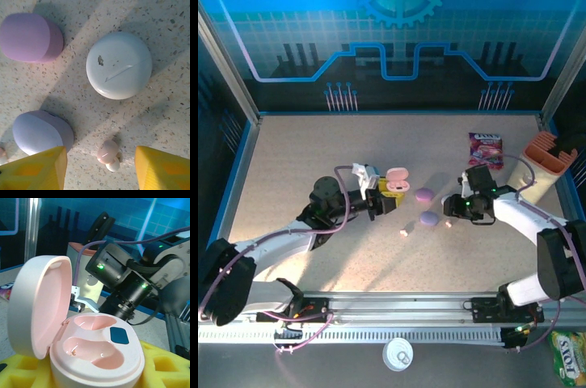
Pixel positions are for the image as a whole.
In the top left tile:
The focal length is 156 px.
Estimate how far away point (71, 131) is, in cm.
14.9
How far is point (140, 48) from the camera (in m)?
0.10
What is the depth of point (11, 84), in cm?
17.7
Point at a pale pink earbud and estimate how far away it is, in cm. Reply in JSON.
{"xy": [107, 153], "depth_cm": 13.0}
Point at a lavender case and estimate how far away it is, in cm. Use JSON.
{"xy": [41, 132], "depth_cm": 13.4}
